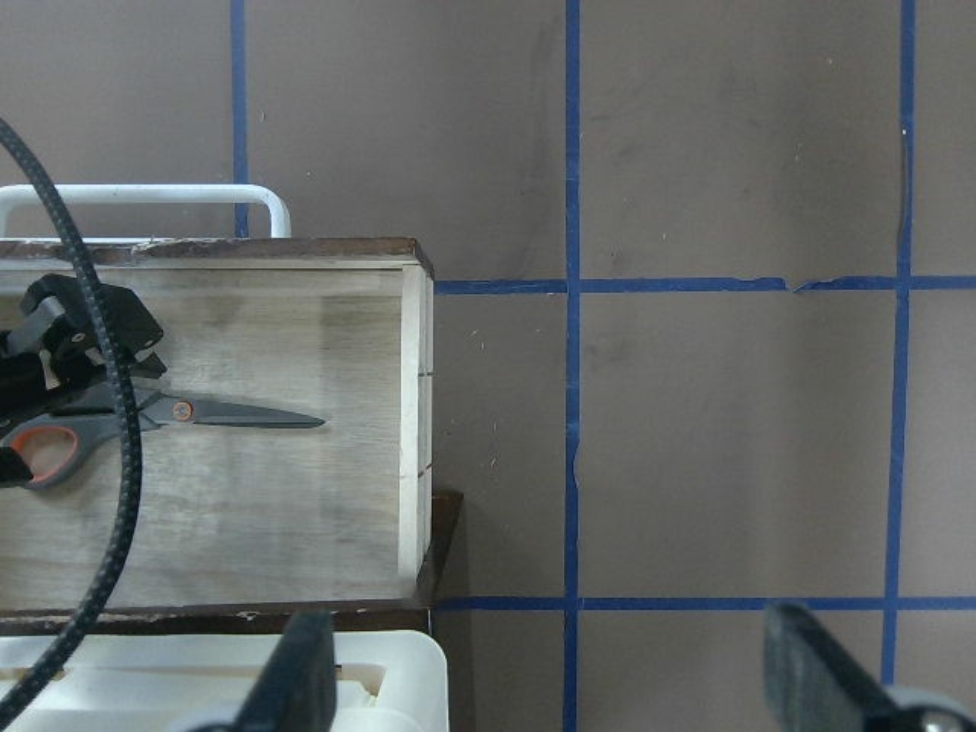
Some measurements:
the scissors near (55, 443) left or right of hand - Left
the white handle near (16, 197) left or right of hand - Left
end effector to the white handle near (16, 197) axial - 23.1 cm
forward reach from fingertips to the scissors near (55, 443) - 24.9 cm
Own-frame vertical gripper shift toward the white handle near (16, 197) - Up
